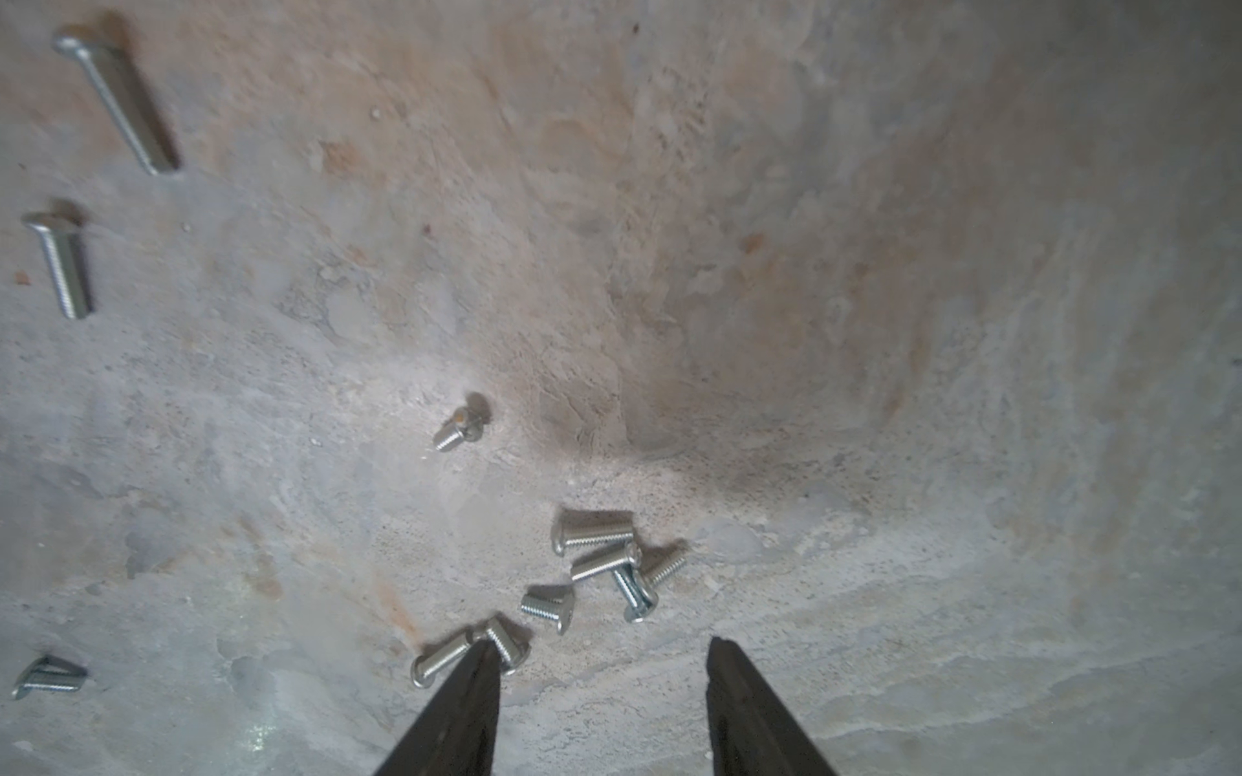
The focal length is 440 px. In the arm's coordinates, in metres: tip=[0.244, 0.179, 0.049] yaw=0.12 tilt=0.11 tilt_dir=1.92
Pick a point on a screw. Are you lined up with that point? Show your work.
Screw: pixel (429, 664)
Spot straight below the gripper: (608, 541)
Offset right in the image ~ -0.059 m
Offset up in the image ~ -0.045 m
Image right, in the arm's axes = (cos(yaw), sin(yaw)) = (cos(0.12), sin(0.12)) = (0.993, 0.120)
Image up, in the arm's axes = (-sin(yaw), cos(yaw)) = (-0.120, 0.993)
Move = offset right * image right + offset up * image up = -0.059 * (0.993, 0.120) + (-0.045) * (-0.120, 0.993) = (-0.053, -0.052) m
Target = tip + move = (0.244, 0.179) + (-0.053, -0.052) = (0.191, 0.127) m
Length of the move = sqrt((-0.053)**2 + (-0.052)**2) = 0.074 m
Lined up (within 0.02 m)? 0.074 >= 0.02, so no
